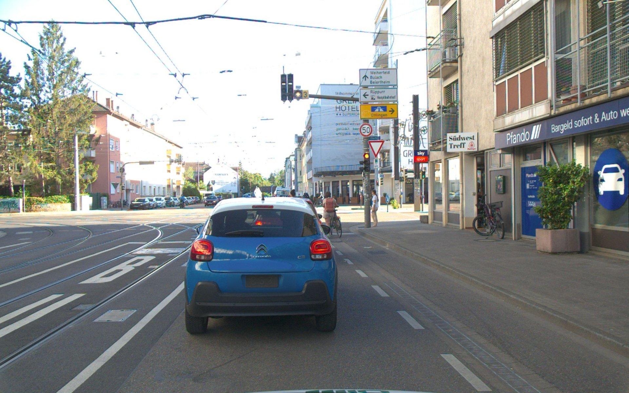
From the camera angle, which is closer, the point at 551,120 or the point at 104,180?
the point at 551,120

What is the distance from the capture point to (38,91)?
56.3 meters

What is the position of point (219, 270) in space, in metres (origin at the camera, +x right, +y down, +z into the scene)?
(-1.04, 0.77, 5.51)

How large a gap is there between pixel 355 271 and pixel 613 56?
6107 millimetres

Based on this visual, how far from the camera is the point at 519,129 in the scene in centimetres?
1349

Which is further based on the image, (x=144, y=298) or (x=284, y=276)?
(x=144, y=298)

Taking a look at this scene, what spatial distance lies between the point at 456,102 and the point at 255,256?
15898 millimetres

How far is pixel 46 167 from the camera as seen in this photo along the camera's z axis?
60.7m

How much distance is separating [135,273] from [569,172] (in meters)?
9.30

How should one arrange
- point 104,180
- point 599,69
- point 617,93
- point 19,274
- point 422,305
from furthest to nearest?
point 104,180, point 599,69, point 19,274, point 617,93, point 422,305

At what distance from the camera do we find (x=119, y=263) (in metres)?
12.0

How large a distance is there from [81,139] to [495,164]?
188 feet

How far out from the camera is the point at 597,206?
11.7m

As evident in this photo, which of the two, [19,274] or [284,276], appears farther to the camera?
[19,274]

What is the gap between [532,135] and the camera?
42.5 feet

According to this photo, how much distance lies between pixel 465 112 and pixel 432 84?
4224 millimetres

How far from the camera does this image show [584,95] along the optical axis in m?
10.9

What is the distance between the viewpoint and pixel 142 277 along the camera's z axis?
9941 millimetres

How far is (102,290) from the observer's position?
8.57m

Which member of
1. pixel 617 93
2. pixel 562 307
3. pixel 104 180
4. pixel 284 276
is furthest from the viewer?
pixel 104 180

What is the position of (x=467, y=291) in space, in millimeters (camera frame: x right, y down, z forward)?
(2369, 1498, 8450)

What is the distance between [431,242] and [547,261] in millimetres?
4871

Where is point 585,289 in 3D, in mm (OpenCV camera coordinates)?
(3819, 1314, 7608)
